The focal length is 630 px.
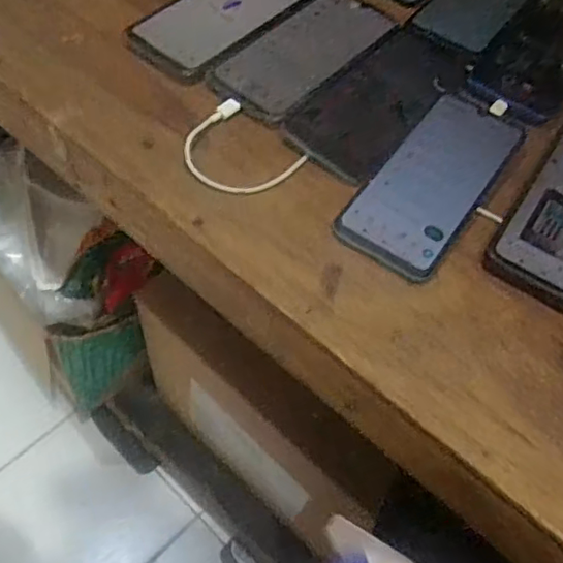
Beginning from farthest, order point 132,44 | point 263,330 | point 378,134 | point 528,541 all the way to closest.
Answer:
point 132,44 > point 378,134 > point 263,330 > point 528,541

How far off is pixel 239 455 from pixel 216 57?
543mm

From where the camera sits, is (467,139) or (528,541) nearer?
(528,541)

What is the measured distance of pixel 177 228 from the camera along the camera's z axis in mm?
443

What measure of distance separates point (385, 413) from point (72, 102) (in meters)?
0.335

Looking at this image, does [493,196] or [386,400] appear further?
[493,196]

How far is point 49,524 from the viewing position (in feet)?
3.438

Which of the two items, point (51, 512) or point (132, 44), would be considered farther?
point (51, 512)

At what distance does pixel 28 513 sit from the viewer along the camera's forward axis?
3.472 ft

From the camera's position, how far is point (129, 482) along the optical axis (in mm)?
1070

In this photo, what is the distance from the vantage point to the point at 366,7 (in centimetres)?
58.3

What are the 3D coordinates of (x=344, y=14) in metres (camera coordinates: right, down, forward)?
(0.056, -0.237, 0.572)

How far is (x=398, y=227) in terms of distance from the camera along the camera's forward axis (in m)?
0.433

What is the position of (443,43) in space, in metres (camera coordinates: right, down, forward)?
(0.140, -0.204, 0.552)

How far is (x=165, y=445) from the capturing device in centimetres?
100.0

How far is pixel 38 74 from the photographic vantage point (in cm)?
51.5

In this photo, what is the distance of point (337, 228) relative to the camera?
17.23 inches

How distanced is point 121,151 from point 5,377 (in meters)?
0.938

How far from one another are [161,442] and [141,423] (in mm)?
47

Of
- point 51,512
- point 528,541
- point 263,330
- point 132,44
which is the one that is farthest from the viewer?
point 51,512

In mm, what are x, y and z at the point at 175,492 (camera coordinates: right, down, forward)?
(-181, 359, 1072)

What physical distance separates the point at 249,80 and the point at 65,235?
1.725 ft

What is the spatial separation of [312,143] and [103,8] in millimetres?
250
